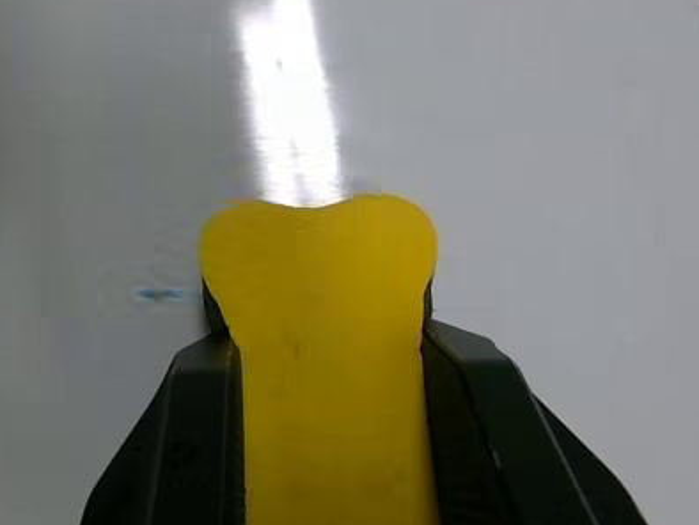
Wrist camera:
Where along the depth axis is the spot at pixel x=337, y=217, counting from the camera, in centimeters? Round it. That's 10cm.
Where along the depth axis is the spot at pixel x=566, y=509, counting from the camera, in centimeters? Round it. That's 7cm.
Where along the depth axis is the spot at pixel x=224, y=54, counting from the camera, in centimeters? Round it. That's 12cm.
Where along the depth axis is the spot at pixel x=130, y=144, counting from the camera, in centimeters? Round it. That's 12cm.
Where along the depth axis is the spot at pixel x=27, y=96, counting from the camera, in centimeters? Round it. That's 12cm.
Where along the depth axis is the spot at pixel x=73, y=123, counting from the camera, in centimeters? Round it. That's 12cm.
